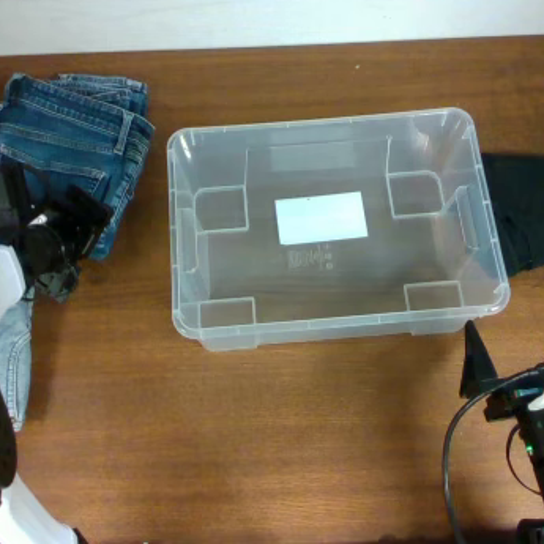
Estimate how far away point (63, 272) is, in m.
0.868
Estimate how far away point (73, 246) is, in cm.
85.5
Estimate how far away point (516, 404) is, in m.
0.699
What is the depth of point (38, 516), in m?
0.621
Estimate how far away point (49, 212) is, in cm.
86.2
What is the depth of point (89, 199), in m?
0.871
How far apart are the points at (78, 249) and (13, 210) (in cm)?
12.8
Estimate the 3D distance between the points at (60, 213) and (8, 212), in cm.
11.8
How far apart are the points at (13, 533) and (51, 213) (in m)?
0.406
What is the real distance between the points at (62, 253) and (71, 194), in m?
0.089
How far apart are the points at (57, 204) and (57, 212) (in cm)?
0.9
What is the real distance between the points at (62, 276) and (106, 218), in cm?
8.8
